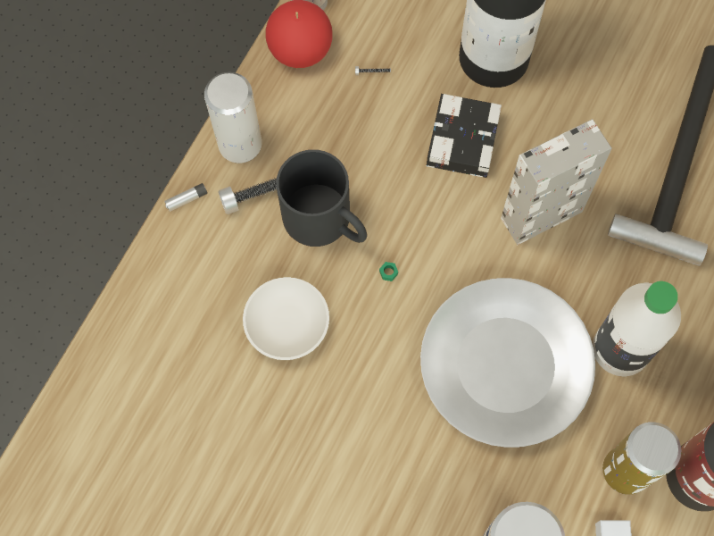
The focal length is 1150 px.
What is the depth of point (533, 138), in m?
1.388
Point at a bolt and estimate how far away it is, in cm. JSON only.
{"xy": [234, 198], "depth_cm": 133.3}
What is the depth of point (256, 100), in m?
1.408
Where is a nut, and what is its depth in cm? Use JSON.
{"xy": [386, 266], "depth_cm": 132.7}
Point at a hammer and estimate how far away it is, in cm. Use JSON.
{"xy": [675, 180], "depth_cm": 134.1}
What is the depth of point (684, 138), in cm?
136.0
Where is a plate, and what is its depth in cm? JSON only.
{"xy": [508, 362], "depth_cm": 129.0}
